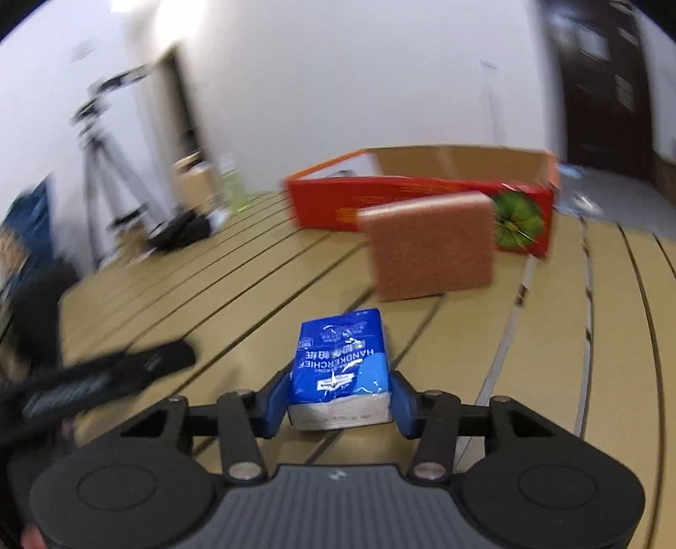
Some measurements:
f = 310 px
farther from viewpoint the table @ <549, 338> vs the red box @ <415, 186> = the red box
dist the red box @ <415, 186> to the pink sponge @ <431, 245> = 97mm
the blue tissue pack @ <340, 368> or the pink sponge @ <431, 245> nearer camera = the blue tissue pack
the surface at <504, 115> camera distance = 1080mm
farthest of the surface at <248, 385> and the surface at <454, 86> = the surface at <454, 86>
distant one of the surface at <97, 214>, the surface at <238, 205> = the surface at <97, 214>
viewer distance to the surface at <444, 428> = 74mm
